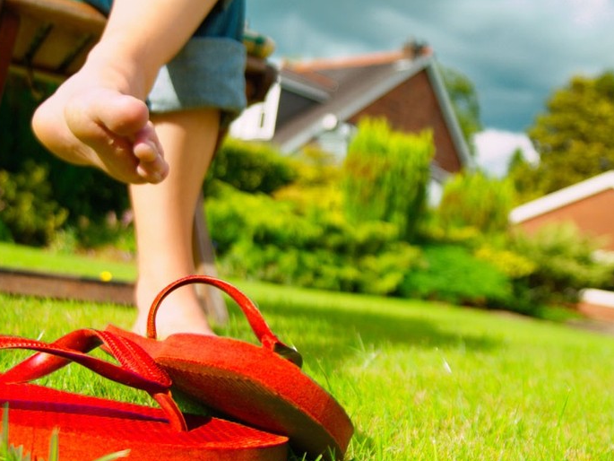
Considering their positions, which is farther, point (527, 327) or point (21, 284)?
point (527, 327)

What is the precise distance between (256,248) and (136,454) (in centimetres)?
787

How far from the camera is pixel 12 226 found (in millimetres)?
7118

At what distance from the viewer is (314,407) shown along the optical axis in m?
0.78

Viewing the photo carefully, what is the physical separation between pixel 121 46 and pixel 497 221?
497 inches

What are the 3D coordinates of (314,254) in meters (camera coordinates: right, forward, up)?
(0.09, 8.96, -0.31)

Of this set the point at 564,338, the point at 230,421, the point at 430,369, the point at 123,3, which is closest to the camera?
the point at 230,421

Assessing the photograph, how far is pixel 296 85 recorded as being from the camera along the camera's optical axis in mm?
18764

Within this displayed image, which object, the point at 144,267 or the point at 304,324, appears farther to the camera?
the point at 304,324

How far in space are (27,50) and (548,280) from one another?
12913 mm

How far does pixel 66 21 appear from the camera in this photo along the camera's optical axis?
1.67 metres

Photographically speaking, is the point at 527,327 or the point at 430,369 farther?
the point at 527,327

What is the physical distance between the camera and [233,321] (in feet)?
7.54

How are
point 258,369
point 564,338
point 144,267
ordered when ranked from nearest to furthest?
point 258,369
point 144,267
point 564,338

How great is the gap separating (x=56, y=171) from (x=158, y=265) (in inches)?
259

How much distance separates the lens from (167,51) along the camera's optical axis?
1.21 meters

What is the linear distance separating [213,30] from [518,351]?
7.04 feet

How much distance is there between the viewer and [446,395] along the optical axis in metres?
1.52

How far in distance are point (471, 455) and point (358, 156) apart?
9.75m

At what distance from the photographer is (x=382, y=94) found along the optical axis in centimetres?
1915

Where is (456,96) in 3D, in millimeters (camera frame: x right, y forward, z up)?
(7899, 37027, 7075)

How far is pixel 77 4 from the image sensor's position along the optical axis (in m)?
1.67

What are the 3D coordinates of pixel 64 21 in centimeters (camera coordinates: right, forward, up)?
(-58, 167, 51)
